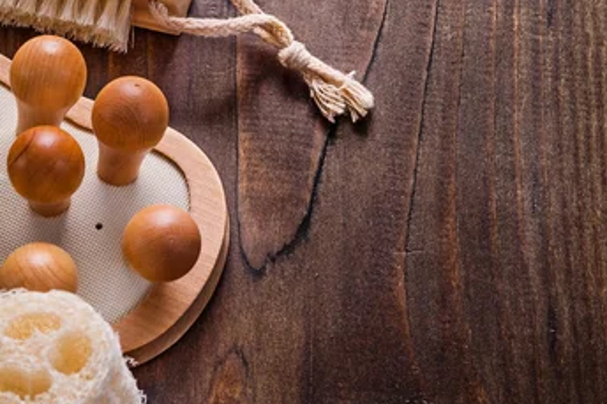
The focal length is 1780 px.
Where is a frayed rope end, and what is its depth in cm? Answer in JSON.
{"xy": [327, 83], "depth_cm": 62.9}
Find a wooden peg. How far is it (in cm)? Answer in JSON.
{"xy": [127, 126], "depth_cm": 56.1}
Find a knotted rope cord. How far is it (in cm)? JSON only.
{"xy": [277, 36], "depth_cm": 63.0}
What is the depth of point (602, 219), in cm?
62.6
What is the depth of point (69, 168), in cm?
56.1
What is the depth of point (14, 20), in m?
0.63
